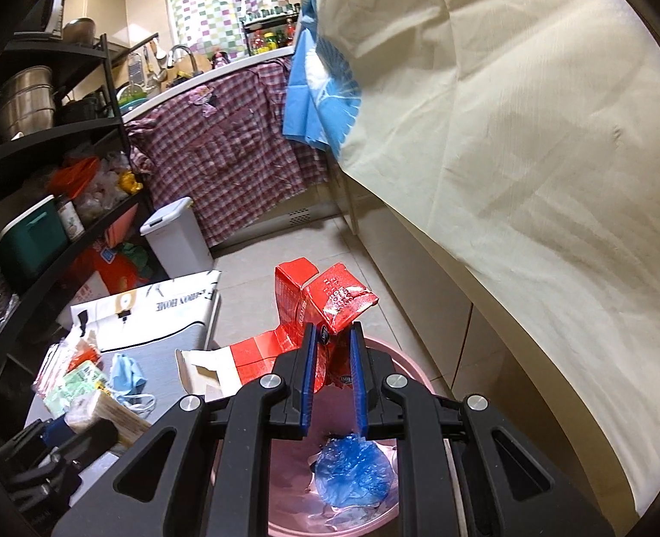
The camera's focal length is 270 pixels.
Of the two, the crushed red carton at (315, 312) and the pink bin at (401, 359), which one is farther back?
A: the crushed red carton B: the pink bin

B: the pink bin

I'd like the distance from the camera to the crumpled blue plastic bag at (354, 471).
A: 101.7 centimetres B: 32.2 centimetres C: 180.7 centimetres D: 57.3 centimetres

B: 32.2 centimetres

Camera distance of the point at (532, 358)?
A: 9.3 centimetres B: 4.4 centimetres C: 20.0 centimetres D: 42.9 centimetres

A: 9.3 centimetres

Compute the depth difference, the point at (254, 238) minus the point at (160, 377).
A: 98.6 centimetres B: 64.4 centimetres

A: 98.6 centimetres

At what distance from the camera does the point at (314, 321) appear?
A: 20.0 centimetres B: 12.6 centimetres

B: 12.6 centimetres

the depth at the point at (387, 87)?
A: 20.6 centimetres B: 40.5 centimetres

A: 20.6 centimetres

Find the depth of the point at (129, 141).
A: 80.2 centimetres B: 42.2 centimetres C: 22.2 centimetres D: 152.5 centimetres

A: 80.2 centimetres

